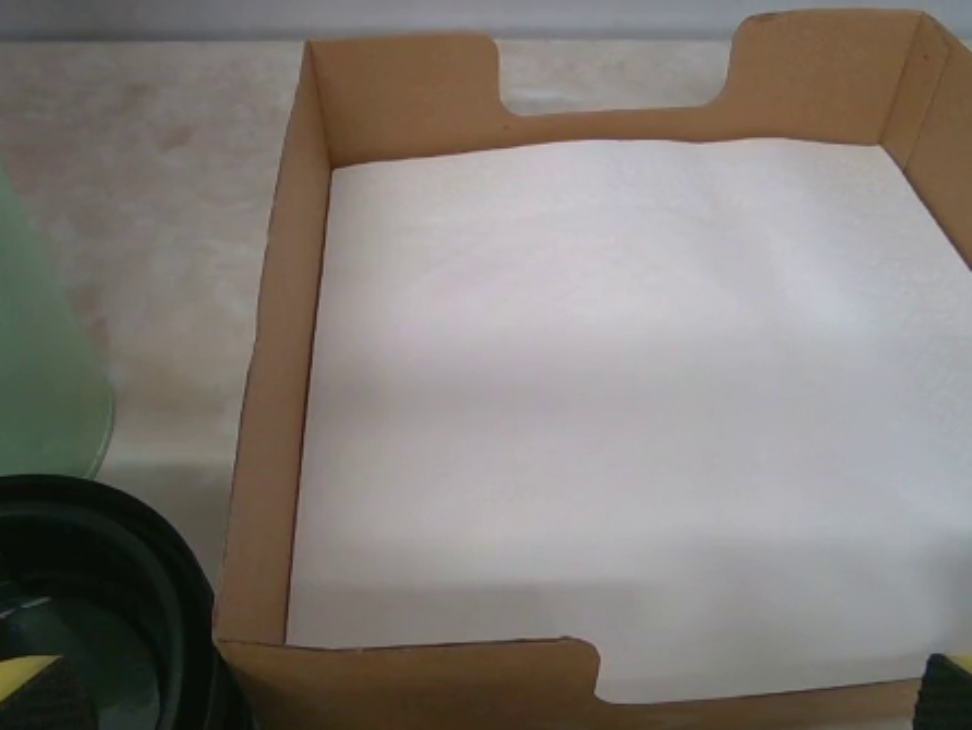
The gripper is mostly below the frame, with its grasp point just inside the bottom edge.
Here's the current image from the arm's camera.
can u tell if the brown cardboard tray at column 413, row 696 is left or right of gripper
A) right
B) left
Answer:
B
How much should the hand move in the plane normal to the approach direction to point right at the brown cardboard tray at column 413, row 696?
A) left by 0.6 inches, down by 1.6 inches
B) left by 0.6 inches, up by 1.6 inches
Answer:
A
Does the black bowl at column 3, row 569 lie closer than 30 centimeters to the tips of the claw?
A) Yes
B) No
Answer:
A
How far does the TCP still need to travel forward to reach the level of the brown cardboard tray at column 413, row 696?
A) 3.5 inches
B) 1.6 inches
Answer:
B
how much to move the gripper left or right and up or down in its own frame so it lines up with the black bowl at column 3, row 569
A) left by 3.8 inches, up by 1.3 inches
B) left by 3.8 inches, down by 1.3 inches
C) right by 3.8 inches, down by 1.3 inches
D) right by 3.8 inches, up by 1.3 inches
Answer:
B
